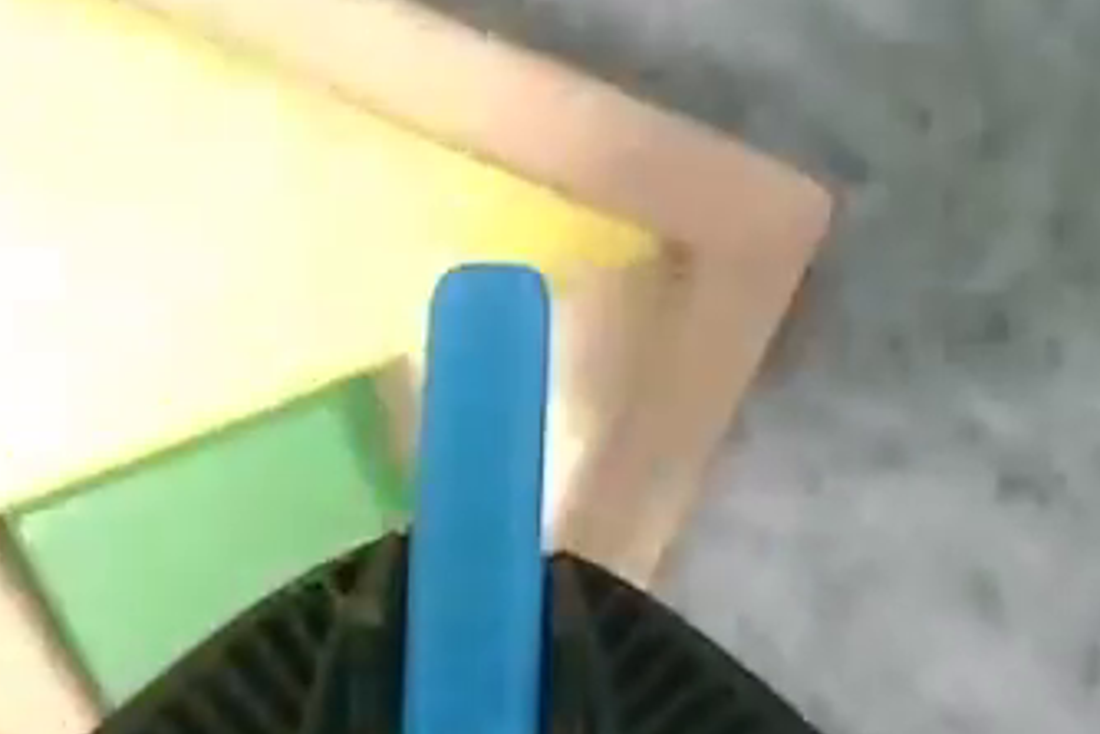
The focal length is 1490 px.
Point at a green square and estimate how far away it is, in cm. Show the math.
Position in the image: (156, 551)
Edge pixels: (56, 614), (382, 415)
Apparent span = sqrt((382 - 56)^2 + (614 - 415)^2) = 382 px
Actual span ≈ 3.7 cm
Depth = focal length * actual span / apparent span = 1490 * 3.7 / 382 = 14.4 cm
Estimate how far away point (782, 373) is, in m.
0.145
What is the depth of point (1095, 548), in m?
0.150
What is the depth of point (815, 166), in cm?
13.8
